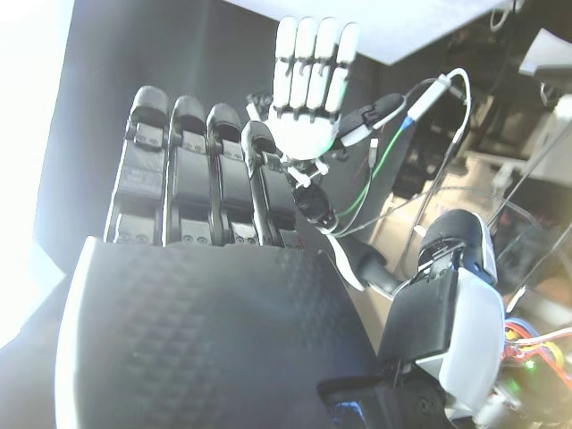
Is the point at (138, 82) less than 130 centimeters out from the lens? Reply YES or NO. YES.
